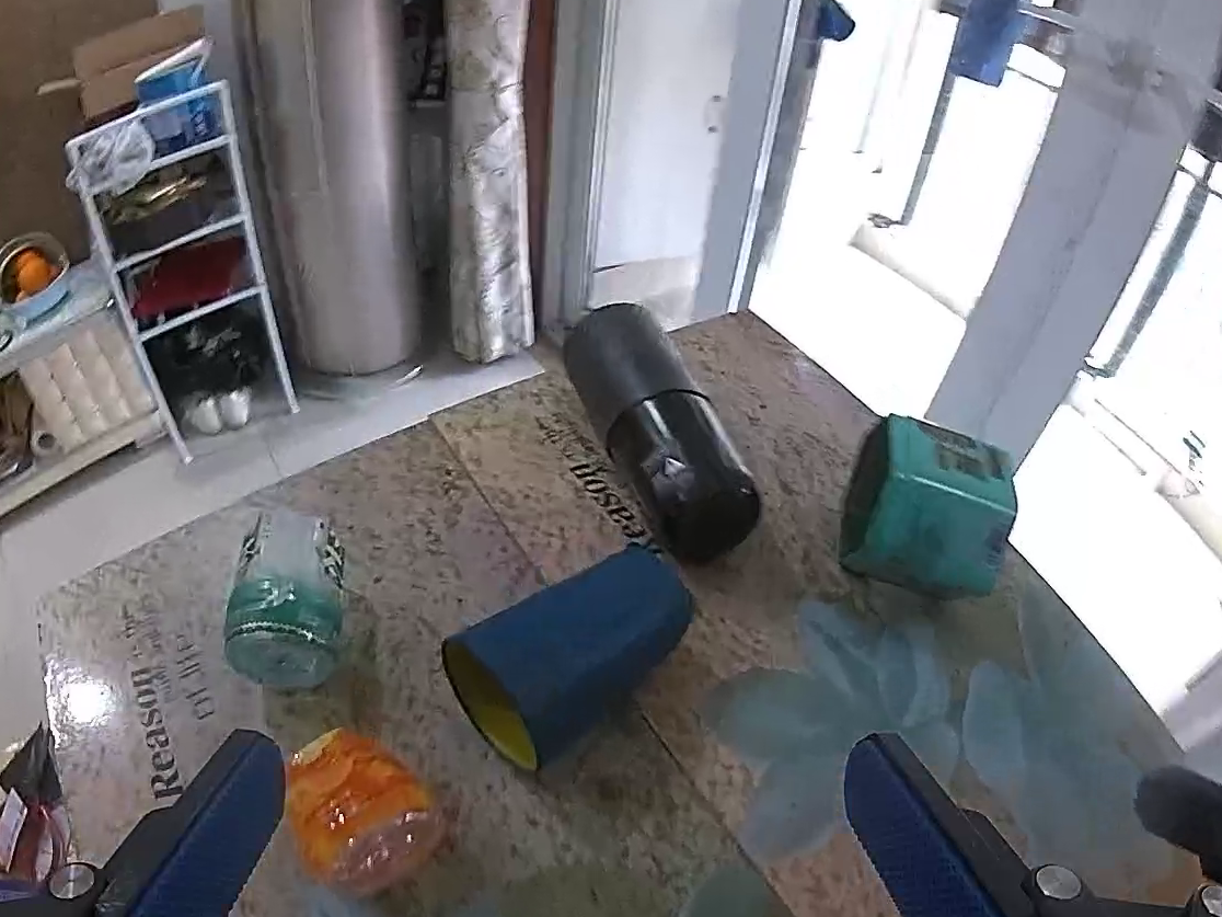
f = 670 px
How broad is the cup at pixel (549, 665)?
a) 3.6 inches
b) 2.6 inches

b

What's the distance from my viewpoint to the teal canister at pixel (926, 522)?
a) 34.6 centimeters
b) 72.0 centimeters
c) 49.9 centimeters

a

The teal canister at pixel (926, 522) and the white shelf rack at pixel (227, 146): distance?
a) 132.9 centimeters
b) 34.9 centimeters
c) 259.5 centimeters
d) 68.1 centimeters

a

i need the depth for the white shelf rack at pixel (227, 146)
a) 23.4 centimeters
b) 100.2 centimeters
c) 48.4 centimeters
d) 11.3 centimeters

b

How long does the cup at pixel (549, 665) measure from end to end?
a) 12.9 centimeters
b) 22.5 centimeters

a

